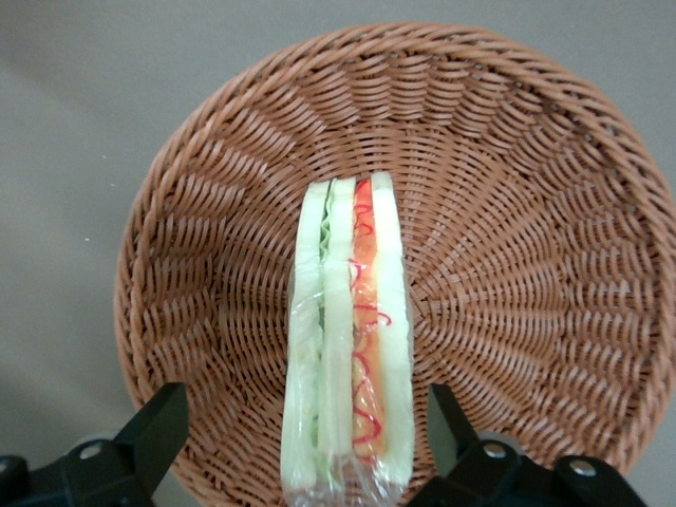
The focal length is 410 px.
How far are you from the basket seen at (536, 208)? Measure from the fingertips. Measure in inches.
Roughly 6.8 inches
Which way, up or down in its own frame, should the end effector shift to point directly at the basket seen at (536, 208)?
Up
